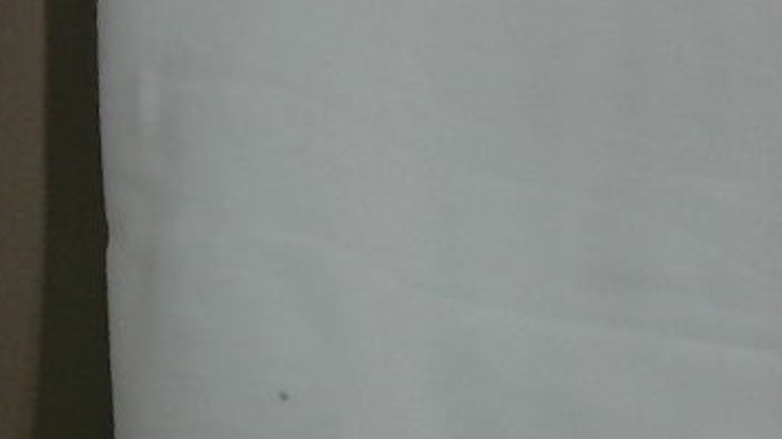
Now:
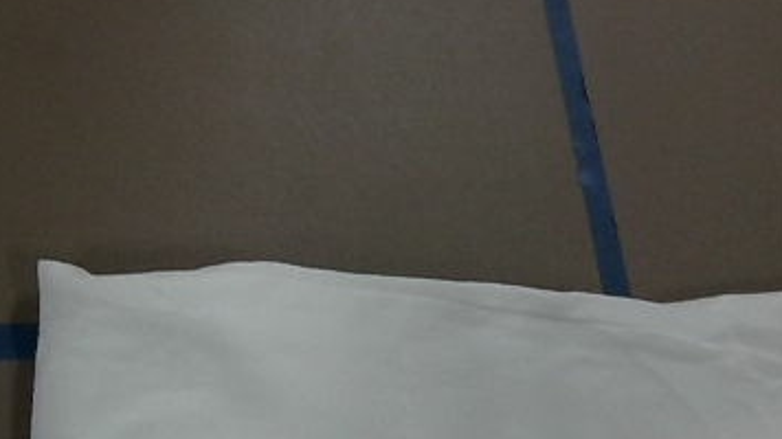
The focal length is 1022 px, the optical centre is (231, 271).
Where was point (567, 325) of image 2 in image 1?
out of view
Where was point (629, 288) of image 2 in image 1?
out of view
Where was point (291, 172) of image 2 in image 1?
out of view
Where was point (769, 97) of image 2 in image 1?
out of view
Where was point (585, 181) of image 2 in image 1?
out of view
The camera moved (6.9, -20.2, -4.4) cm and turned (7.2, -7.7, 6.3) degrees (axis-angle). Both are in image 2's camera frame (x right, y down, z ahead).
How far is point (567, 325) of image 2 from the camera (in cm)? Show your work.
In image 1: out of view, so can't triangulate
Estimated depth ≈ 31.2 cm
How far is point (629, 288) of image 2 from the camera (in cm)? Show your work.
In image 1: out of view, so can't triangulate
Estimated depth ≈ 32.7 cm
